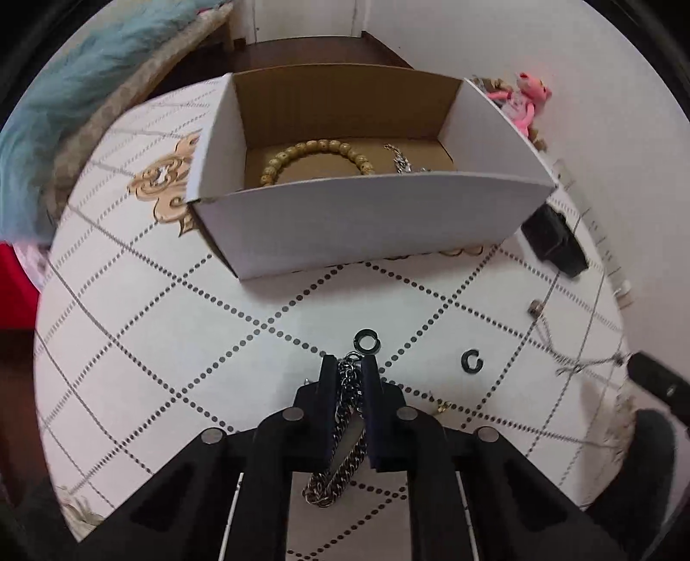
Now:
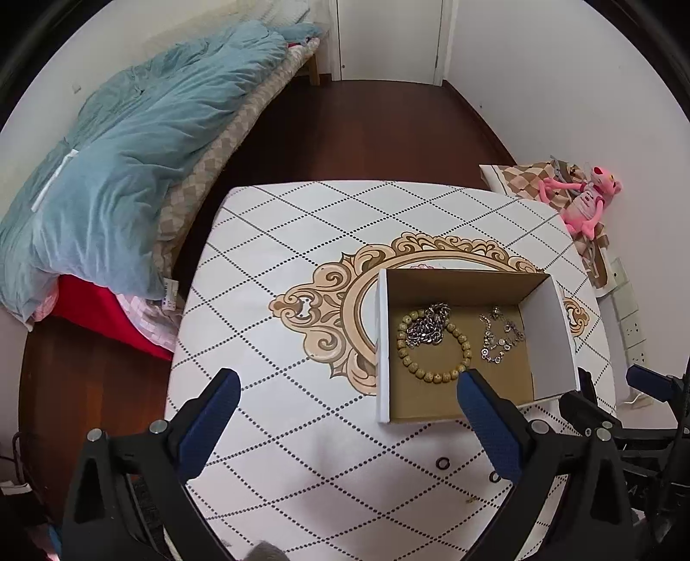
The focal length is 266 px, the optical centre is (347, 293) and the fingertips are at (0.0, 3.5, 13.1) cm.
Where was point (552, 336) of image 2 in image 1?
[487, 134]
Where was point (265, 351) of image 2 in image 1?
[114, 231]
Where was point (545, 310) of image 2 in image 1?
[469, 114]
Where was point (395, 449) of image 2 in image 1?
[274, 324]
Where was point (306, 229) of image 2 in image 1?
[178, 115]
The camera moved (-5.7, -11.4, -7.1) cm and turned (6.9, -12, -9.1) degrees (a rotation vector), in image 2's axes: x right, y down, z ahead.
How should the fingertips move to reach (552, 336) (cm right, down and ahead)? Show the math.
Match in image 1: (487, 134)
Lens distortion: too large to triangulate
Depth ≈ 20.2 cm
Right of the camera ≈ 20.4 cm
Down from the camera ≈ 4.3 cm
Offset = (right, down, depth) − fingertips = (20.4, 4.3, 20.2) − (0.0, 3.5, 13.1) = (20.4, 0.8, 7.1) cm
Between the fingers? no
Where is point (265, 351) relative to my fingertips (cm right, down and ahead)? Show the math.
Match in image 1: (114, 231)
Lens distortion: too large to triangulate
Depth ≈ 25.8 cm
Right of the camera ≈ -8.4 cm
Down from the camera ≈ 5.9 cm
Offset = (right, down, depth) − fingertips = (-8.4, 5.9, 25.8) − (0.0, 3.5, 13.1) = (-8.4, 2.4, 12.7) cm
Between the fingers? no
